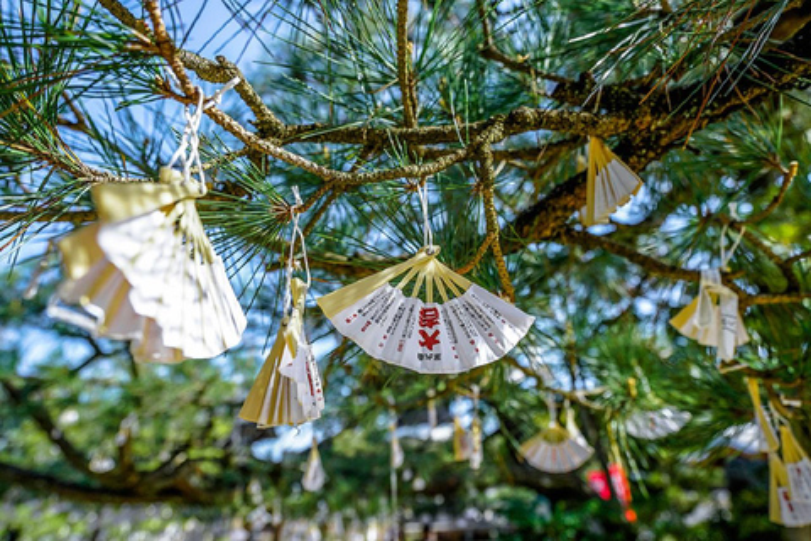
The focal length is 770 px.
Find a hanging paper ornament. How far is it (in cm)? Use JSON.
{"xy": [151, 266], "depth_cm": 34.4}
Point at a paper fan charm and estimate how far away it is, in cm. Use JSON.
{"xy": [288, 359], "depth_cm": 42.9}
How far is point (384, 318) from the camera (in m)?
0.441
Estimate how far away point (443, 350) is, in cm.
43.7
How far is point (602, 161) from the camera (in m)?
0.591
